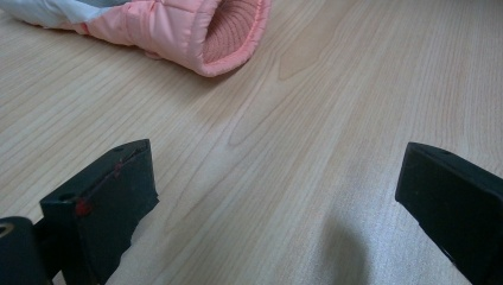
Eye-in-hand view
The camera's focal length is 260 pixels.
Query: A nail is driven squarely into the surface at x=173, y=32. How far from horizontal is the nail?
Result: 28°
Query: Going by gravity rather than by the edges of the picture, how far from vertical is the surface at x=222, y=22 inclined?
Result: 81°
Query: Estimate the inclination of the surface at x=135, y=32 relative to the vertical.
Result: 6°
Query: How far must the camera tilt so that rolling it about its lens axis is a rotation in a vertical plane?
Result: 55°
